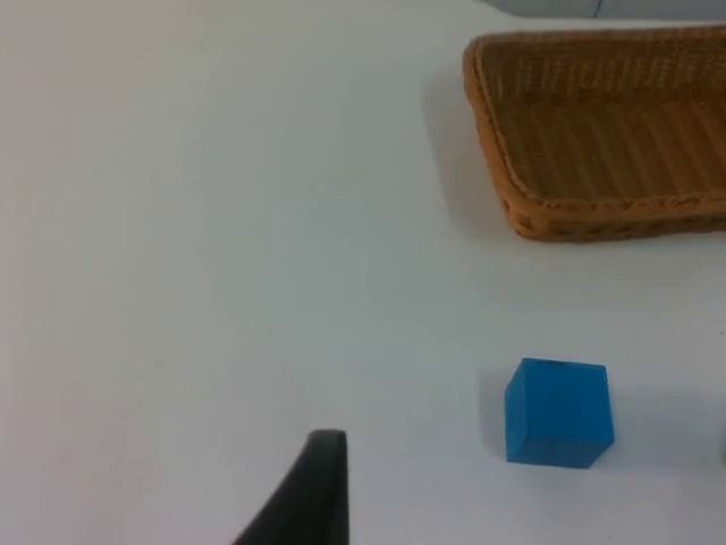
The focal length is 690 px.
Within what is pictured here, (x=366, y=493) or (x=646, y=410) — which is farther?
(x=646, y=410)

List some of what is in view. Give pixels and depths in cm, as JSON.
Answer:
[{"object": "wicker basket", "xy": [589, 124], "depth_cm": 58.8}]

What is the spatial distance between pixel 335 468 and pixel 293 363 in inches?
14.25

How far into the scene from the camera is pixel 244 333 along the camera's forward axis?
1.535 feet

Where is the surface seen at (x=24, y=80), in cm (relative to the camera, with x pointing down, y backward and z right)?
(-17.3, -59.4, -29.0)

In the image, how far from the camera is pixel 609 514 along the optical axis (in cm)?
41.5

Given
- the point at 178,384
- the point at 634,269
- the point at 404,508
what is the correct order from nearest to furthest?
the point at 404,508 < the point at 178,384 < the point at 634,269

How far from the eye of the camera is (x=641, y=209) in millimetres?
465

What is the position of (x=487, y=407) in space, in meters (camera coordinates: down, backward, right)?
(0.079, -0.449, 0.077)

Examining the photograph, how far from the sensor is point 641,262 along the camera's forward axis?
1.716ft

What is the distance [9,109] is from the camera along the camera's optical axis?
573 mm

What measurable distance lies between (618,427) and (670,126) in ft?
0.933

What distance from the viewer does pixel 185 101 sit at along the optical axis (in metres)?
0.591

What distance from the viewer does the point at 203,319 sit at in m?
0.472

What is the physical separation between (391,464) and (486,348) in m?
0.106

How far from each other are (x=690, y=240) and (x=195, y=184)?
38.3 centimetres

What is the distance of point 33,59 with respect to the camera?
24.00 inches

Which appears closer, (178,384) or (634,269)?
(178,384)
